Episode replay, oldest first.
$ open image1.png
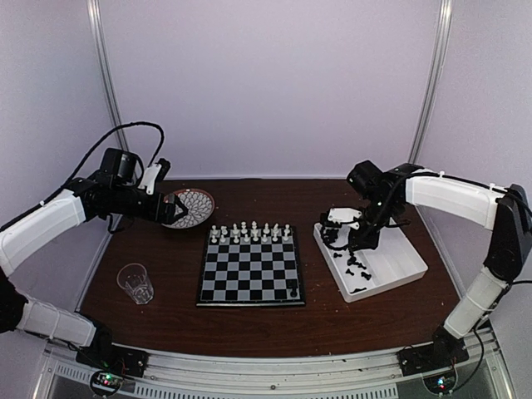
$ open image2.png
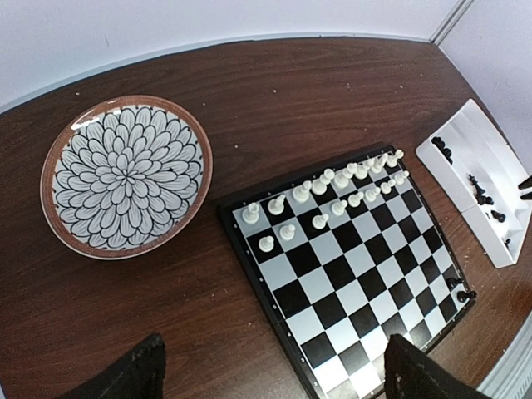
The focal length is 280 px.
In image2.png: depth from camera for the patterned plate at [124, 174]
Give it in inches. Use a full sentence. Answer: The patterned plate at [124, 174] appears at a camera distance of 11.7 inches.
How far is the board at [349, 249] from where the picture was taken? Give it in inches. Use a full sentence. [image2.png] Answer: Looking through the camera, the board at [349, 249] is about 12.5 inches away.
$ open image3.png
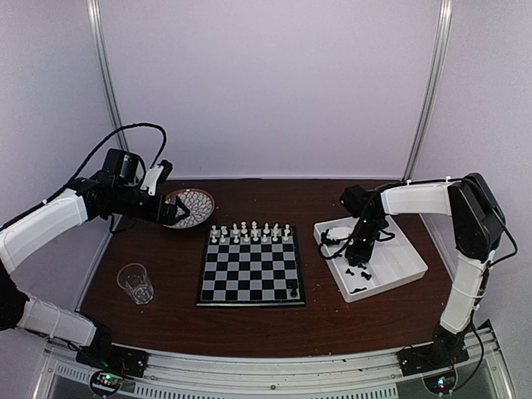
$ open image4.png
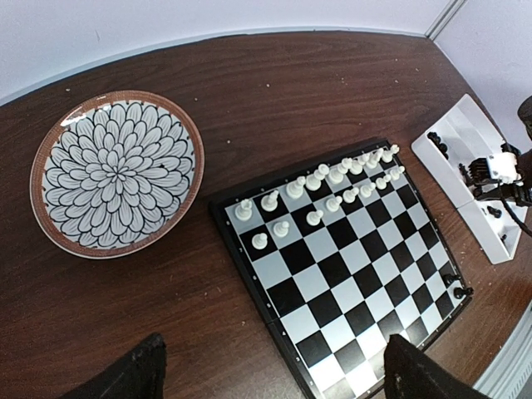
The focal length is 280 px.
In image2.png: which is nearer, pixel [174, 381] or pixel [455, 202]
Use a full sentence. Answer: The nearer to the camera, of pixel [174, 381] and pixel [455, 202], is pixel [174, 381].
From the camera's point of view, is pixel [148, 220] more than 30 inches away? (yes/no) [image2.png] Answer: No.
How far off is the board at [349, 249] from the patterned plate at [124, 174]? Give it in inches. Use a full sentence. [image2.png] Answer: The board at [349, 249] lies at a distance from the patterned plate at [124, 174] of about 11.0 inches.
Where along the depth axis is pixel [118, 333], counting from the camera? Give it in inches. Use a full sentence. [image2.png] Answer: The camera sees pixel [118, 333] at a depth of 9.6 inches.
